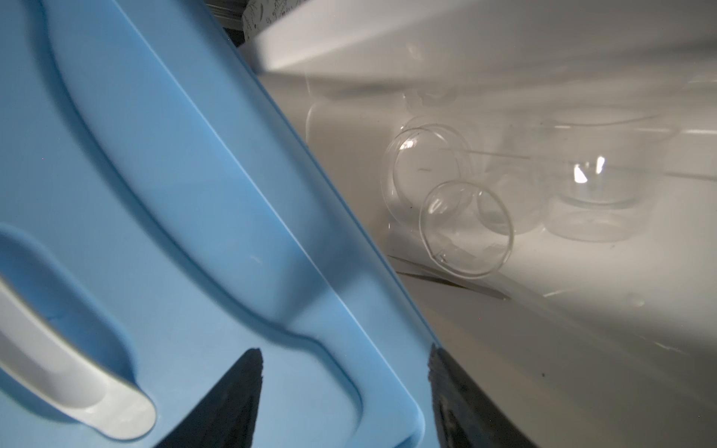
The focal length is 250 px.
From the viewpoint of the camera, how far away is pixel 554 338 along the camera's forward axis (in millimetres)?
187

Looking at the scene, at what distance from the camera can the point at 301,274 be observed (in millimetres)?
108

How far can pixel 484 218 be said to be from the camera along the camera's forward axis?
0.691 ft

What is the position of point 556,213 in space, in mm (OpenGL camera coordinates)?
(144, 3, -172)

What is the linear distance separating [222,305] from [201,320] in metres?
0.01

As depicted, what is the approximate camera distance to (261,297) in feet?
0.37

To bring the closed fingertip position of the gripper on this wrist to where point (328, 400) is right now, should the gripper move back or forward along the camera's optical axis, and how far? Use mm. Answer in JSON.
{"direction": "forward", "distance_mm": 36}

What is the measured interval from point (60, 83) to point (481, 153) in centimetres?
23.8

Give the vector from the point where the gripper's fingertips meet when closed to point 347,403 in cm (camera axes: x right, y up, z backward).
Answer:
(0.2, -4.0, -3.7)

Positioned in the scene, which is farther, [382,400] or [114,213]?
[382,400]

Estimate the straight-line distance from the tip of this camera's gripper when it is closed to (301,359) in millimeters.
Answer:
36

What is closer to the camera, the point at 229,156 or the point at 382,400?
the point at 229,156

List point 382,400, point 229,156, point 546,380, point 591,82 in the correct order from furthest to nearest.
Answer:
point 546,380, point 591,82, point 382,400, point 229,156

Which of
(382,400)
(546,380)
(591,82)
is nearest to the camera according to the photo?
(382,400)

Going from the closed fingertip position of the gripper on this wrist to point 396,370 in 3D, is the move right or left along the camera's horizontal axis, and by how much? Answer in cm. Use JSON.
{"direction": "right", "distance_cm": 2.3}

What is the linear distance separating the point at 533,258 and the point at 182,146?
8.97 inches

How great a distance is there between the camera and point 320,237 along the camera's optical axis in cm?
9.9

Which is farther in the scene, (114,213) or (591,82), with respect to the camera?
(591,82)

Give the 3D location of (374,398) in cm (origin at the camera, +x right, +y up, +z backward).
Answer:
(1.5, -8.6, -12.8)

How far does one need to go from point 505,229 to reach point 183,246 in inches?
8.49

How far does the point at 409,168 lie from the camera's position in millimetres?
264

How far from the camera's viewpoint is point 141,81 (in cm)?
8.4

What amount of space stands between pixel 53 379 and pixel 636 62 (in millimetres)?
312

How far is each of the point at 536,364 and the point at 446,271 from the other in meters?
0.09

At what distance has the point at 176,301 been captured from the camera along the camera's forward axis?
10.7 cm

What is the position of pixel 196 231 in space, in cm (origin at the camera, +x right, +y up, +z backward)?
(-5.9, -0.5, -10.0)

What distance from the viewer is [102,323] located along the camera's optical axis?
106 millimetres
